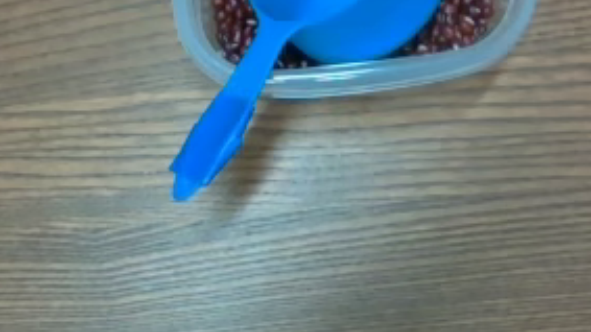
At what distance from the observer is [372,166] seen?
36.4cm

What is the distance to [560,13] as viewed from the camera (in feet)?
1.215

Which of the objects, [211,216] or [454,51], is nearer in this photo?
[454,51]

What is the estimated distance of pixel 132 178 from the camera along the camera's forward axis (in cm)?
36.6

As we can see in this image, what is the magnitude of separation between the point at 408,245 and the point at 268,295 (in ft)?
0.255

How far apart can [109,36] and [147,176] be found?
0.272ft

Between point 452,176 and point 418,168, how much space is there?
1.8cm

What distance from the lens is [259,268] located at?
36.0cm

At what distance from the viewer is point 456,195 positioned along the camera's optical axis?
361 millimetres

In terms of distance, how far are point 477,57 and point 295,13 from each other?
0.287 ft

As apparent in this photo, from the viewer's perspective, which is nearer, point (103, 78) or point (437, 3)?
point (437, 3)

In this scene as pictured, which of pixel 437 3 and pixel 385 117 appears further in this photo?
pixel 385 117

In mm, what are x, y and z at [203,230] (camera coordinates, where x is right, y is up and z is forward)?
(-50, -35, 363)

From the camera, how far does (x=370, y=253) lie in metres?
0.360

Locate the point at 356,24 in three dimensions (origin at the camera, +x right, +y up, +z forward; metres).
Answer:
(0.024, 0.059, 0.286)

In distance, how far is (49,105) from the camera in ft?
1.218

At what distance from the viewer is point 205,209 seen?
36.4 cm

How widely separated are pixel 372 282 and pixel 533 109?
12.3 cm

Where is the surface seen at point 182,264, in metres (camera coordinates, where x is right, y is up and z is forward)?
(-0.061, -0.053, 0.361)

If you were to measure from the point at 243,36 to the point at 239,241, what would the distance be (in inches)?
4.24

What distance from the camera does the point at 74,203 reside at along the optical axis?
1.199 feet
